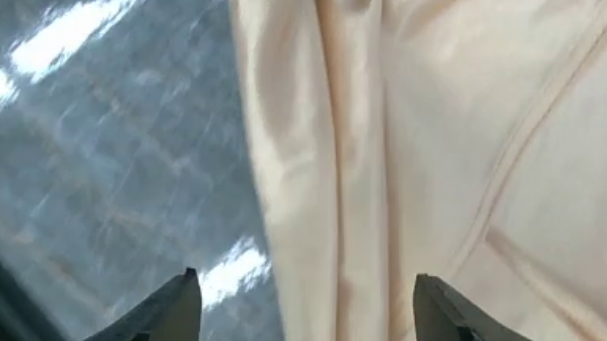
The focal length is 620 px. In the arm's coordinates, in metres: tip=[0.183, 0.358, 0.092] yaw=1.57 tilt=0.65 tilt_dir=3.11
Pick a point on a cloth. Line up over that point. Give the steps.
Cloth: pixel (543, 100)
Where the gripper would land: (302, 217)
Error right in the picture: about 0.085 m
Error up in the picture: about 0.041 m
Picture right, in the arm's axes = (cos(yaw), sin(yaw)) = (cos(1.57), sin(1.57)) = (0.001, 1.000)
Picture up, in the arm's axes = (-sin(yaw), cos(yaw)) = (-1.000, 0.001)
Move = error right * picture right + error up * picture up = 0.085 * (0.001, 1.000) + 0.041 * (-1.000, 0.001) = (-0.041, 0.085) m
New position = tip + move = (0.183, 0.358) + (-0.041, 0.085) = (0.142, 0.443) m
Distance to move = sqrt((-0.041)^2 + 0.085^2) = 0.094 m
Lined up already (within 0.02 m)? 0.094 >= 0.02, so no
